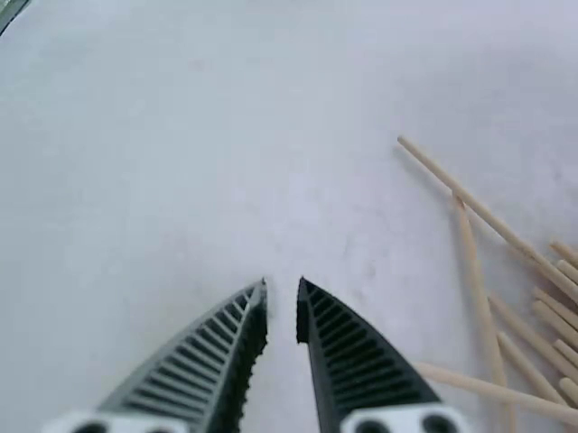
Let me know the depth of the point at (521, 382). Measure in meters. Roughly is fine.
0.16 meters.
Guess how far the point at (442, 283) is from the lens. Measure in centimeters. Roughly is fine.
19 centimeters.
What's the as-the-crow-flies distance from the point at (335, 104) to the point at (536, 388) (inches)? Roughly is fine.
7 inches.
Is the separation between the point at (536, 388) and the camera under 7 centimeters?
No.
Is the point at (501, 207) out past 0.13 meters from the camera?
Yes.
